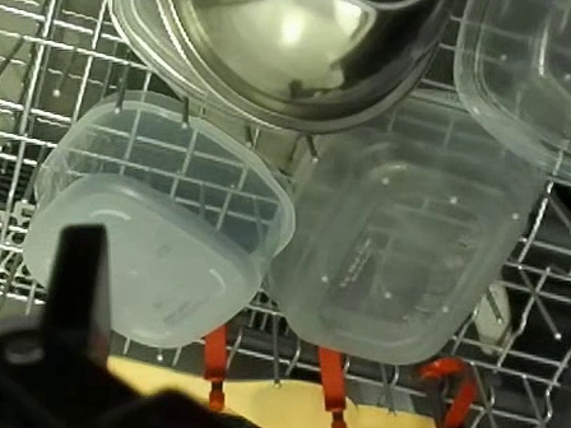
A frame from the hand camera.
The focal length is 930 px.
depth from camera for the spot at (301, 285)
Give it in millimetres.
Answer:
611 millimetres
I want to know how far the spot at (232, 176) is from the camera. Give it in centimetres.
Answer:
57.9 centimetres
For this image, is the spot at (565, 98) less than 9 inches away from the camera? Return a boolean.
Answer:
false
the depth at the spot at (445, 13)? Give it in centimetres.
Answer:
50.9 centimetres
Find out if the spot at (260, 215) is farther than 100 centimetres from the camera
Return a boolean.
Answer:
false
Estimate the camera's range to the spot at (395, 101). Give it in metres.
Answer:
0.546 metres
